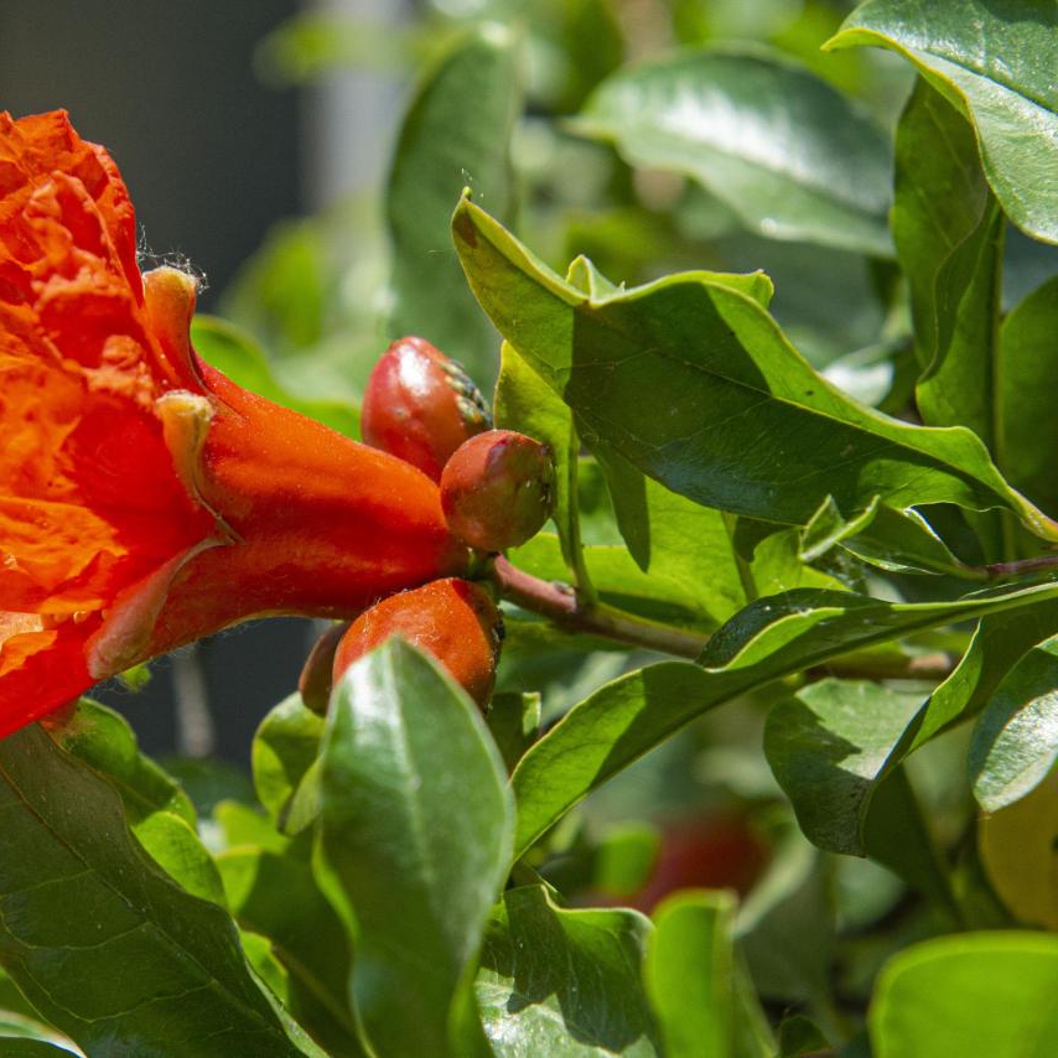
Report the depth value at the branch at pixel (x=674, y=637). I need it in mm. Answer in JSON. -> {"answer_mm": 179}
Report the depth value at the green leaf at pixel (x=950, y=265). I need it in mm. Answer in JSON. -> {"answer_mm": 173}
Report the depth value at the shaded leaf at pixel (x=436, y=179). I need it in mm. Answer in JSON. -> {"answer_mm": 214}
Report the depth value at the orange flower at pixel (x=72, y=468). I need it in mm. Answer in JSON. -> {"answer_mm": 158}
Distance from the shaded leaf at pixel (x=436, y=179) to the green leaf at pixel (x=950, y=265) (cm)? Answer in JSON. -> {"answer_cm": 5.4}
